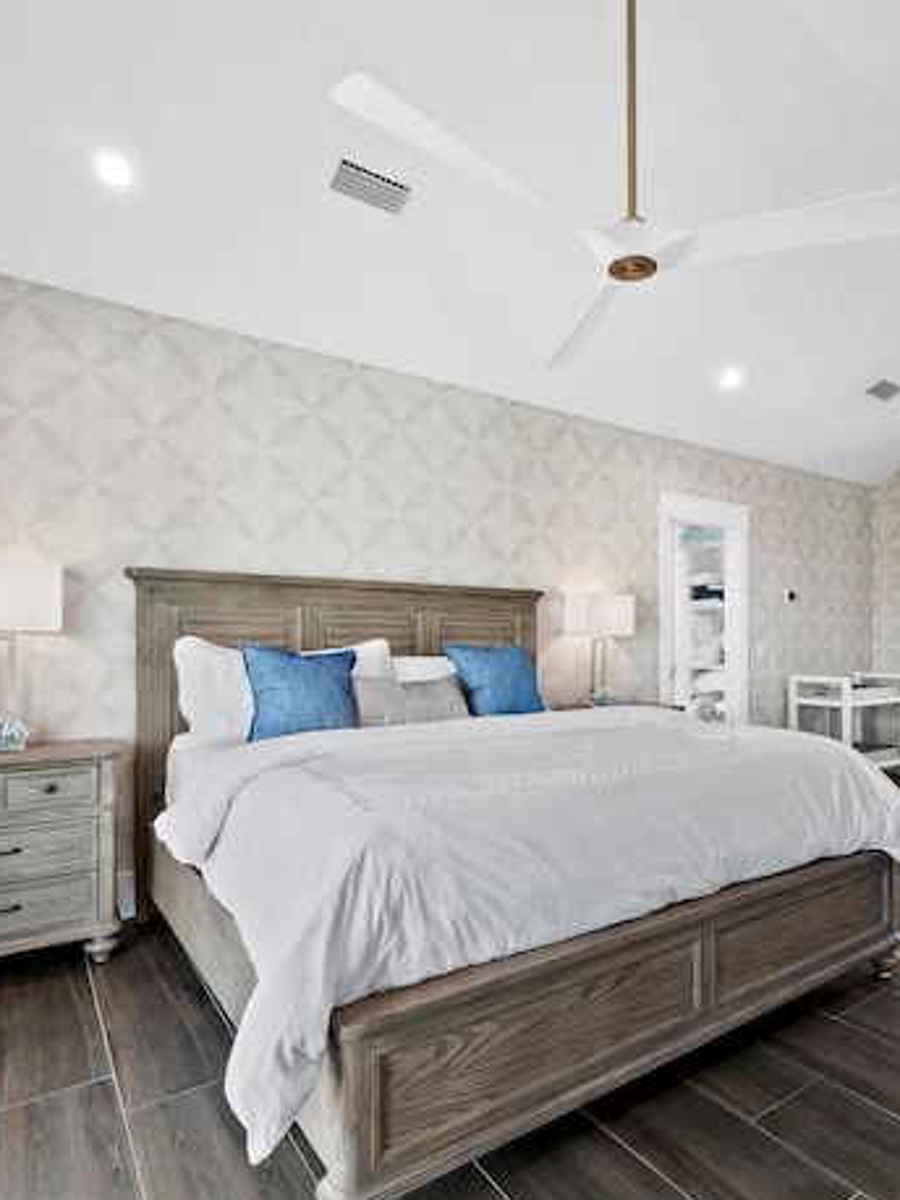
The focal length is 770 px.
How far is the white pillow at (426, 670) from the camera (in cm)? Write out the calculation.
Edges: (390, 669), (454, 668)
Physical span ≈ 30.7 cm
Apparent span = √((454 - 390)² + (669 - 668)²) = 64 px
Distance = focal length × physical span / apparent span = 770 × 30.7 / 64 = 369.4 cm
